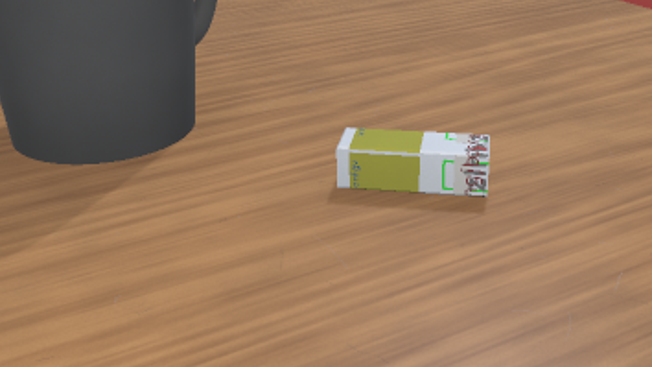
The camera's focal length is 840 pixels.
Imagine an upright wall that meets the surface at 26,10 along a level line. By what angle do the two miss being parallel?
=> 3°.
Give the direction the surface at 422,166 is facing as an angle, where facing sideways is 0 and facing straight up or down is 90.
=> 0°.
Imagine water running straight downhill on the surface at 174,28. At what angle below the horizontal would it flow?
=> 86°.
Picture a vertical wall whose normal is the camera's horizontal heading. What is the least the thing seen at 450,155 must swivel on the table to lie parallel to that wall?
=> 11°.
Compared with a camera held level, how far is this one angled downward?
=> 26°.
